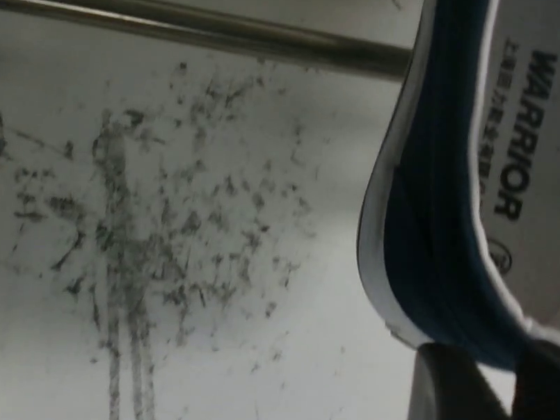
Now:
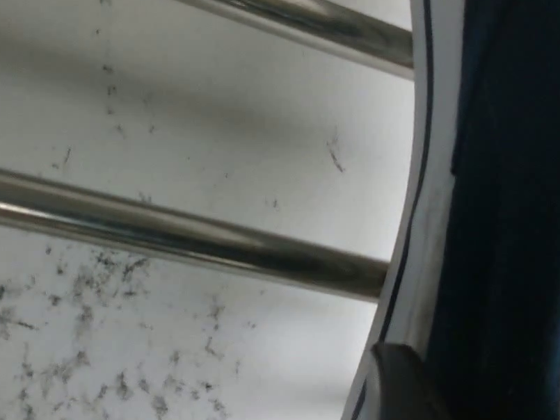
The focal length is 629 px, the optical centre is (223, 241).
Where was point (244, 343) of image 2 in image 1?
[321, 155]
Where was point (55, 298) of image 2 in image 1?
[178, 121]
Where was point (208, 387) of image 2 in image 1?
[294, 188]
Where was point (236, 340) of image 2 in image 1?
[315, 152]
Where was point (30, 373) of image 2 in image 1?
[165, 175]
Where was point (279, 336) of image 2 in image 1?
[349, 149]
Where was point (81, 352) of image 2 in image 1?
[199, 161]
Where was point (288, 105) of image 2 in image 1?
out of view
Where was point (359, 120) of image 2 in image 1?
out of view
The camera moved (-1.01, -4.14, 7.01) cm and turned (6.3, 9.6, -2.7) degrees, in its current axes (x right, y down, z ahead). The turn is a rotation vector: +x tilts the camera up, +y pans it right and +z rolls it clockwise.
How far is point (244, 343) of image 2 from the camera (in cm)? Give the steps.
Same point in image 1: (321, 155)
Lens distortion: small
With the camera's turn undone = (321, 155) rotated by (-6.3, -9.6, 2.7) degrees = (217, 228)
Shift in y = 228 - 343 = -115 px
Pixels from centre = 228 - 241 = -13 px
Depth = (focal length · move down - pixels from centre · move ahead) / shift = (629 · (-4.14) - (-13) · 7.01) / (-115) = (-2604.06 - (-91.13)) / (-115) = -2512.93 / (-115) = 21.9 cm
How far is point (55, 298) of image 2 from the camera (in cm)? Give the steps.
Same point in image 1: (178, 121)
Lens distortion: small
With the camera's turn undone = (178, 121) rotated by (-6.3, -9.6, 2.7) degrees = (75, 185)
Shift in y = 185 - 298 = -113 px
Pixels from centre = 185 - 241 = -56 px
Depth = (focal length · move down - pixels from centre · move ahead) / shift = (629 · (-4.14) - (-56) · 7.01) / (-113) = (-2604.06 - (-392.56)) / (-113) = -2211.5 / (-113) = 19.6 cm
